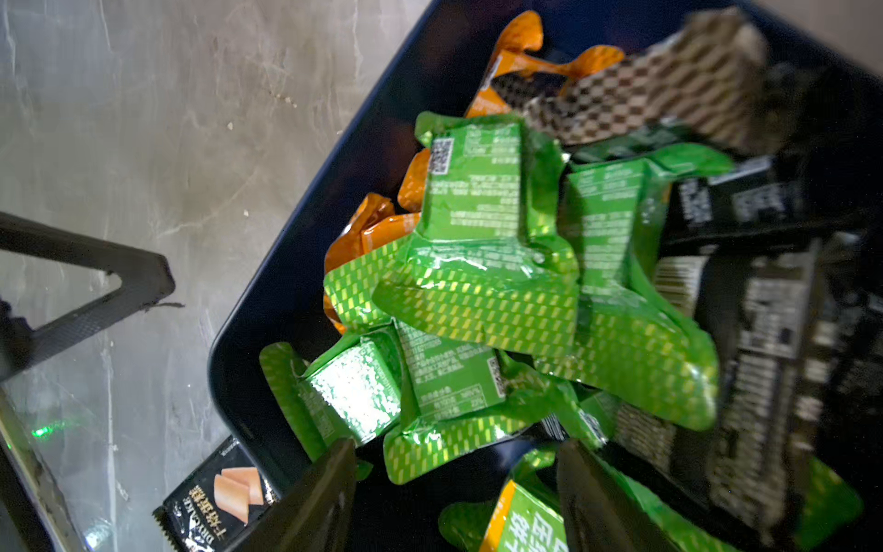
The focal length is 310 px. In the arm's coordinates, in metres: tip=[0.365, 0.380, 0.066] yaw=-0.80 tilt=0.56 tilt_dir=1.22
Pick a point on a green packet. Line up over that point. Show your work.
Green packet: pixel (645, 353)
Spot straight below the gripper: (466, 426)
Error right in the picture ~ 0.054 m
Error up in the picture ~ 0.031 m
Picture right, in the arm's axes = (cos(yaw), sin(yaw)) = (cos(-0.80), sin(-0.80)) = (0.697, -0.717)
Picture up, in the arm's axes = (-sin(yaw), cos(yaw)) = (0.717, 0.697)
Move = error right * picture right + error up * picture up = 0.054 * (0.697, -0.717) + 0.031 * (0.717, 0.697) = (0.060, -0.017) m
Goal = tip + move = (0.365, 0.380) + (0.060, -0.017) = (0.425, 0.363) m
Length of the move = sqrt(0.060**2 + (-0.017)**2) = 0.062 m
Lined up before moving (within 0.02 m)? 0.062 >= 0.02, so no
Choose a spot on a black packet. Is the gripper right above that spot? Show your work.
Black packet: pixel (200, 527)
Spot straight below the gripper: (466, 426)
Error right in the picture ~ -0.157 m
Error up in the picture ~ -0.079 m
Picture right, in the arm's axes = (cos(yaw), sin(yaw)) = (cos(-0.80), sin(-0.80)) = (0.697, -0.717)
Picture up, in the arm's axes = (-sin(yaw), cos(yaw)) = (0.717, 0.697)
Move = error right * picture right + error up * picture up = -0.157 * (0.697, -0.717) + (-0.079) * (0.717, 0.697) = (-0.166, 0.058) m
Goal = tip + move = (0.365, 0.380) + (-0.166, 0.058) = (0.199, 0.438) m
Length of the move = sqrt((-0.166)**2 + 0.058**2) = 0.176 m
Lined up (within 0.02 m)? 0.176 >= 0.02, so no
